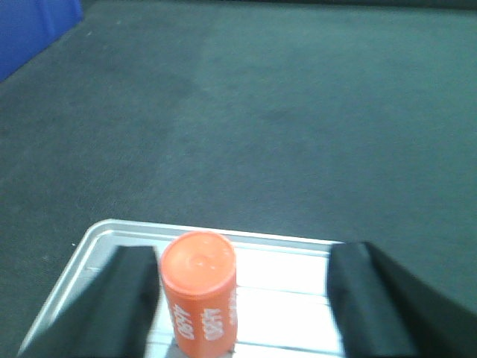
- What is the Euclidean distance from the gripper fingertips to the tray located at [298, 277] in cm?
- That's about 19 cm.
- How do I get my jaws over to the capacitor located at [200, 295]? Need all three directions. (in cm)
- That's 2 cm to the left, 6 cm down and 6 cm forward.
